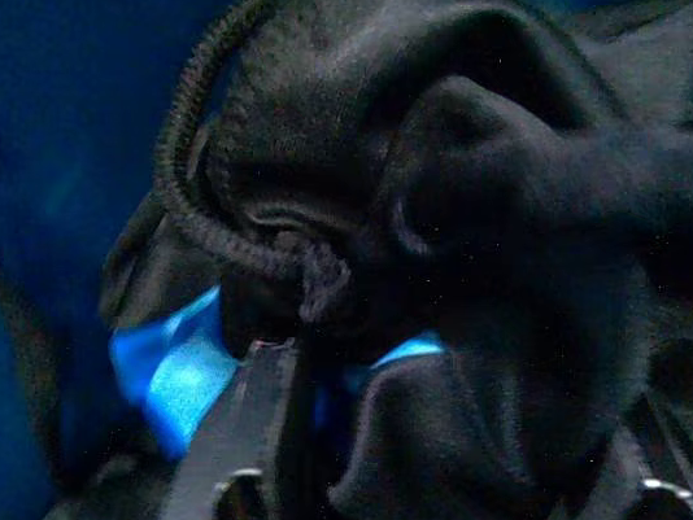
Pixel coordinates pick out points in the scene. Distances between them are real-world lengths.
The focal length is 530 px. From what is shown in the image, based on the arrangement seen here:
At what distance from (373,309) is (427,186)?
0.021 meters

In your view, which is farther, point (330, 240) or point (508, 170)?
point (330, 240)

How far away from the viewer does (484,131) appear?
6.0 centimetres

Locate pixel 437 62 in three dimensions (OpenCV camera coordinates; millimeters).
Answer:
(11, -24, 65)

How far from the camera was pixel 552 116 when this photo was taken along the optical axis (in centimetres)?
6.3

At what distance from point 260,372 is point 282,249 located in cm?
1.9

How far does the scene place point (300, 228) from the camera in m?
0.080

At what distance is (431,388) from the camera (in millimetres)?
70

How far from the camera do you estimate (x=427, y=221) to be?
0.211ft

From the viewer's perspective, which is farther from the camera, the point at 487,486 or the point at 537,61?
the point at 487,486

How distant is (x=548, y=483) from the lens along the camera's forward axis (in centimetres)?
7.4

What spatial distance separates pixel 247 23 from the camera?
81 millimetres

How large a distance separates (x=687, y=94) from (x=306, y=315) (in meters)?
0.064

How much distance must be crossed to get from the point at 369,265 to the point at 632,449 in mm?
41

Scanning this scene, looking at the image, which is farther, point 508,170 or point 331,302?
point 331,302

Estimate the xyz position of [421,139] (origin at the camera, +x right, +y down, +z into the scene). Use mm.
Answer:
(10, -15, 67)

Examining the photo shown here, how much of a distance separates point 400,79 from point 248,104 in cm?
2.2

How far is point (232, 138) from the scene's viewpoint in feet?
0.251

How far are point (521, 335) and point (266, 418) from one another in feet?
0.119

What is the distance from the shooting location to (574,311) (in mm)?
62

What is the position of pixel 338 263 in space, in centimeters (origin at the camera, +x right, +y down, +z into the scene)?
(-0.1, 0.1, 7.9)
